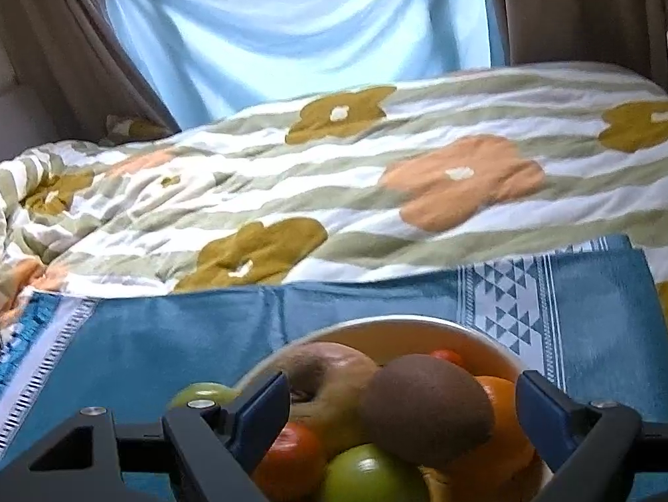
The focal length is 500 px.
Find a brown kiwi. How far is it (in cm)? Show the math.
Location: (423, 409)
Edges: (403, 458), (453, 364)
Apparent size = sqrt((453 - 403)^2 + (458 - 364)^2) = 106 px
True size: about 4.8 cm
Depth = focal length * true size / apparent size = 500 * 4.8 / 106 = 22.6 cm
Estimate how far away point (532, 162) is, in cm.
85.3
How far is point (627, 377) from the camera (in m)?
0.27
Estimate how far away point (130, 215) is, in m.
1.07
